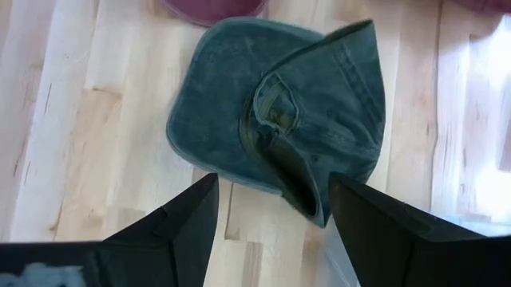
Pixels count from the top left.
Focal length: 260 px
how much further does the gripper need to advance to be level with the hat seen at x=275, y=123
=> ~0.181 m
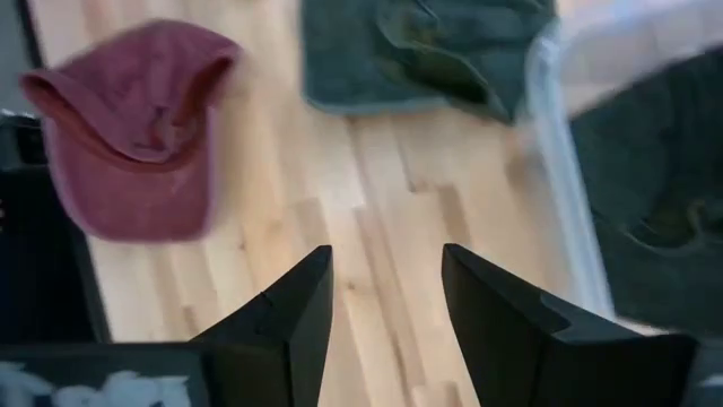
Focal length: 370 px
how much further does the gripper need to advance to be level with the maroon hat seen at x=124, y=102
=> ~0.295 m
